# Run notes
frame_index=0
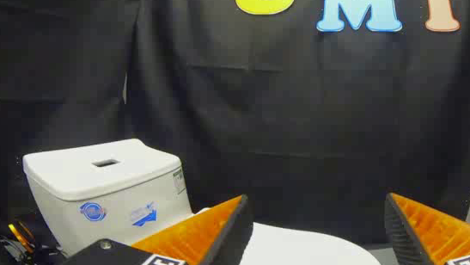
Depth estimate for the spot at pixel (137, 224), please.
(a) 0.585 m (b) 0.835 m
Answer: (a)
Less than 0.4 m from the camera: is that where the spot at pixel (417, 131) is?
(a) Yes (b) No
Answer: (b)
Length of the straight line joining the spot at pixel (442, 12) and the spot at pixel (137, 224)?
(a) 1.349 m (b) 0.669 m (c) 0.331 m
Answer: (a)
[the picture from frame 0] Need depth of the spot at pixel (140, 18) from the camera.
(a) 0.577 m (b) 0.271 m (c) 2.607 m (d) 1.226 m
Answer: (d)
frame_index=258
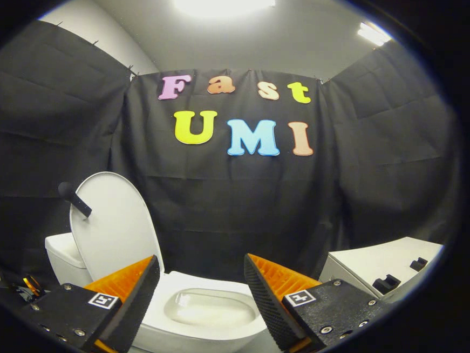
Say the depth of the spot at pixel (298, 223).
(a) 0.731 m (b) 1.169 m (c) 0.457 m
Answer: (b)
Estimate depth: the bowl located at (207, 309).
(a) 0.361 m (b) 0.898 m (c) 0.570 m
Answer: (a)
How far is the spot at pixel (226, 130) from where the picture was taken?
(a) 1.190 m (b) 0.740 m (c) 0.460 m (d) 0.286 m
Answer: (a)
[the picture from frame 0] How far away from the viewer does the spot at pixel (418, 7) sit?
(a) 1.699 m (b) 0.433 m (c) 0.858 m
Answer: (c)
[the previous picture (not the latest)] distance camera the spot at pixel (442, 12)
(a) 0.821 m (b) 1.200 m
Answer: (a)
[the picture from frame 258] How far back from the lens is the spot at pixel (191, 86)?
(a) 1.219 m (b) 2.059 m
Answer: (a)
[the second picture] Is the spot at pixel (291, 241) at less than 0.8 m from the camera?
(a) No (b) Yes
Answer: (a)
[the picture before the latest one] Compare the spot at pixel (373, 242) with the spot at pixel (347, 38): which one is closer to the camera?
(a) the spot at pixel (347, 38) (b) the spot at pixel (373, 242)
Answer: (a)
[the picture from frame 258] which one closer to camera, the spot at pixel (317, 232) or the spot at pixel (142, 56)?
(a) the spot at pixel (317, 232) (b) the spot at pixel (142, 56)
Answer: (a)
